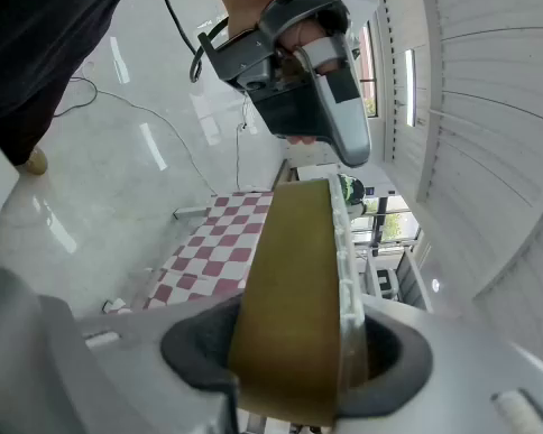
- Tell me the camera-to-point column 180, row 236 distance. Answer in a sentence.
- The z-distance from the camera to point column 180, row 236 is 1.31m.
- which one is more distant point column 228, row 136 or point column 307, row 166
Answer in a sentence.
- Depth comparison of point column 228, row 136 and point column 307, row 166: the farther is point column 307, row 166.
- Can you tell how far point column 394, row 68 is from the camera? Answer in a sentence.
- Measured from the camera, point column 394, row 68 is 2.60m away.
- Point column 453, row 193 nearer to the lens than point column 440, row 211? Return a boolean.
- true
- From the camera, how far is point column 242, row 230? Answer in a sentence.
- In this image, the depth of point column 242, row 230 is roughly 0.80m.
